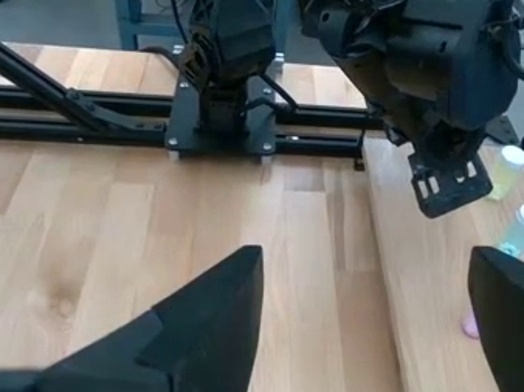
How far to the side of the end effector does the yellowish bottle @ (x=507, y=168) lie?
right: 7.1 inches

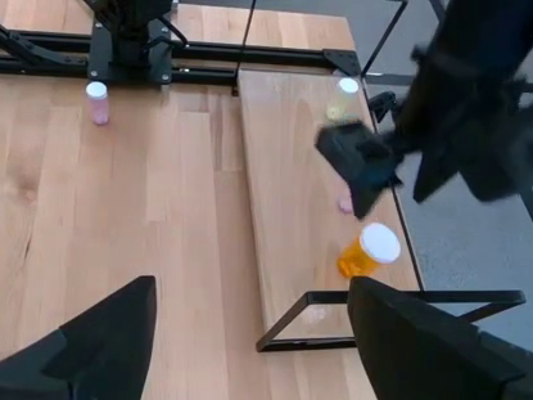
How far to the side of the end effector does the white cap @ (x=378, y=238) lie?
right: 6.7 inches

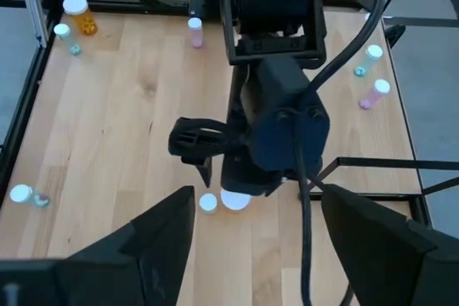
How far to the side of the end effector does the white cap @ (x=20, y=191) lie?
left: 13.1 inches

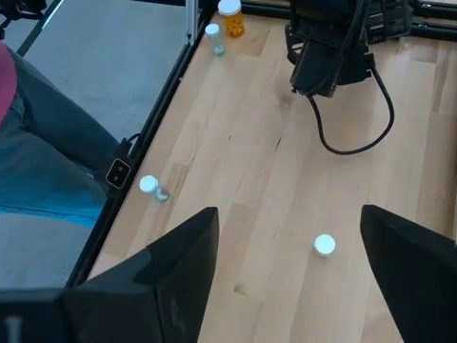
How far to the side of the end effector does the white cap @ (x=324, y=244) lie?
right: 2.7 inches

